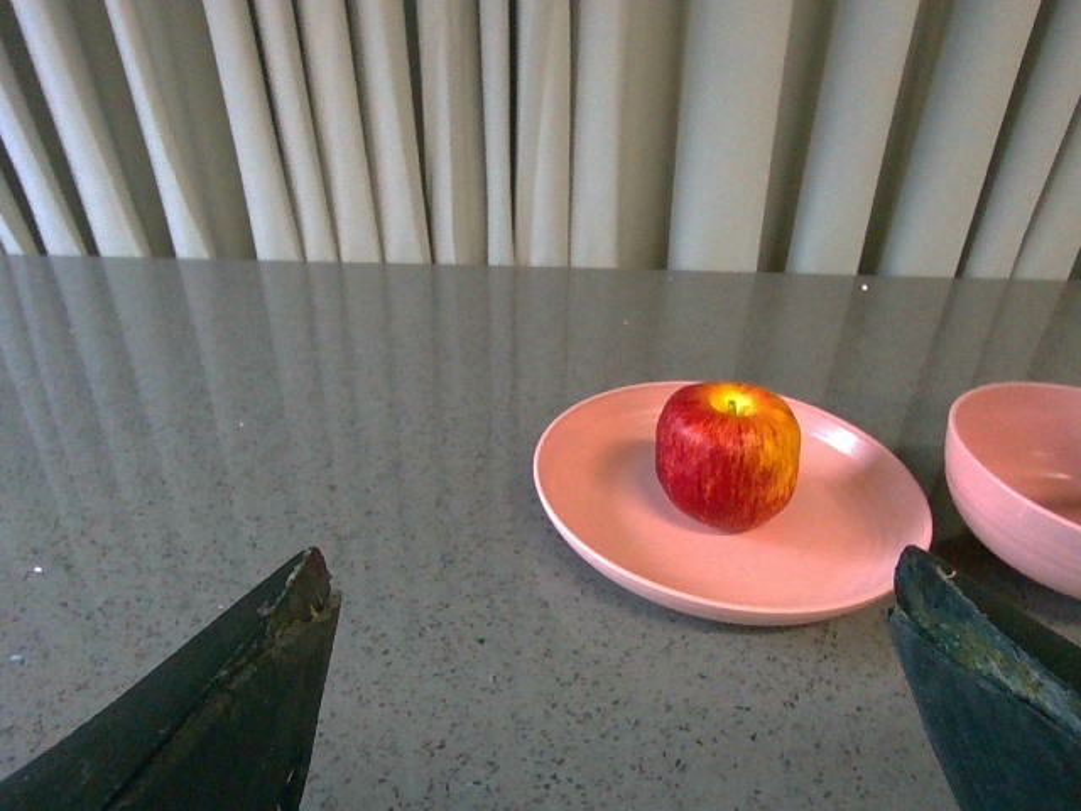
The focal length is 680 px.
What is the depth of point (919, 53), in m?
0.618
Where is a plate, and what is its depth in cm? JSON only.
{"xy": [820, 561], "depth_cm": 31.7}
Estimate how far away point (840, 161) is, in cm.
65.6
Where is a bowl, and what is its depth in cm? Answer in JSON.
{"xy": [1010, 431], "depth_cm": 36.8}
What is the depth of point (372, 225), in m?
0.706
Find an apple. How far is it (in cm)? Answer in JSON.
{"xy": [727, 435], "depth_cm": 30.6}
